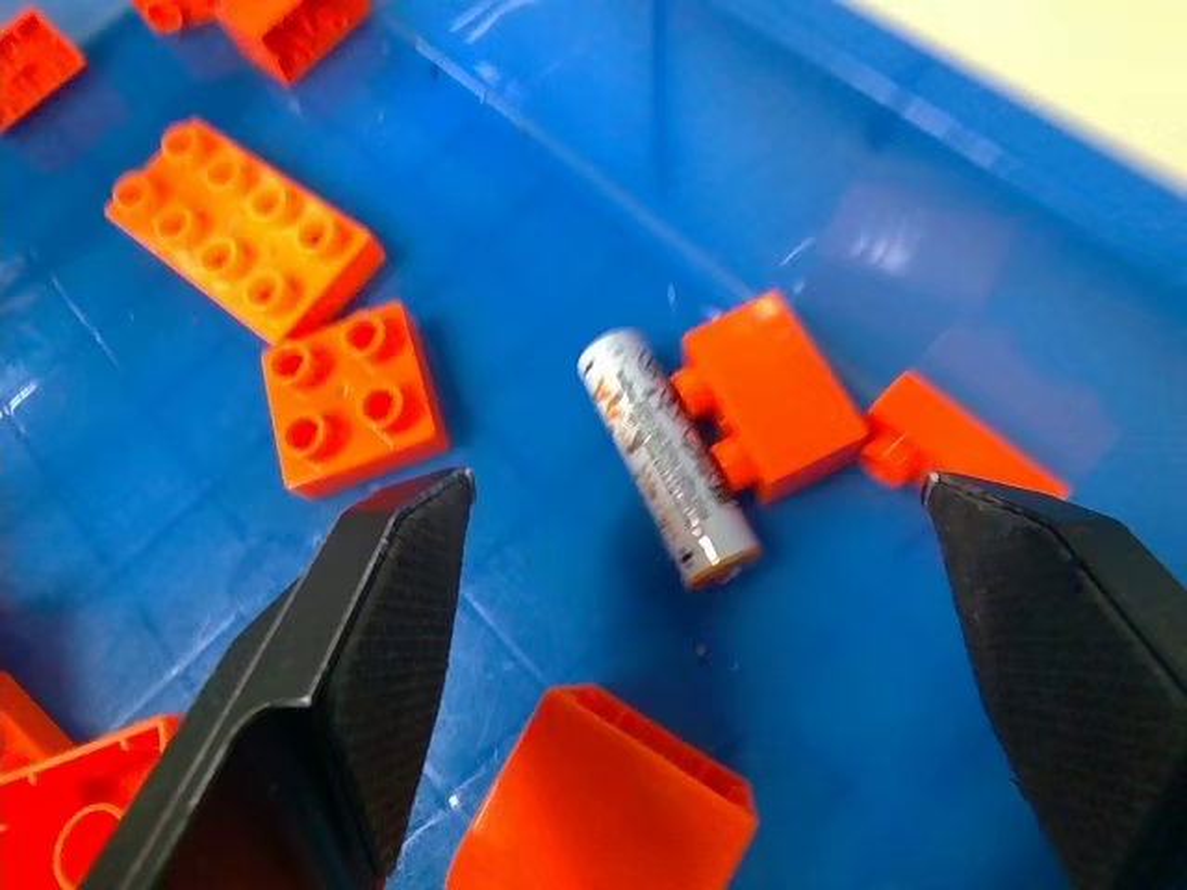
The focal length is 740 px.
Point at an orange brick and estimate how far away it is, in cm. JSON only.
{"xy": [256, 241], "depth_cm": 15.5}
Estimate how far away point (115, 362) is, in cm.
15.6
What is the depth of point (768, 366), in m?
0.123
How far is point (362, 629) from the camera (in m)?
0.064
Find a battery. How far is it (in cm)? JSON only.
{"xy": [711, 542], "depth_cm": 11.5}
